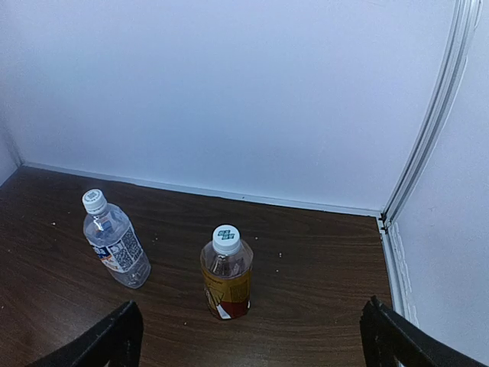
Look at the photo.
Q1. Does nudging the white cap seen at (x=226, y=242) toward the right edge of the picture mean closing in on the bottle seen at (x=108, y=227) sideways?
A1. no

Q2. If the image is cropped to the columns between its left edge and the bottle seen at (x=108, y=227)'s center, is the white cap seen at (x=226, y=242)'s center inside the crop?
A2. no

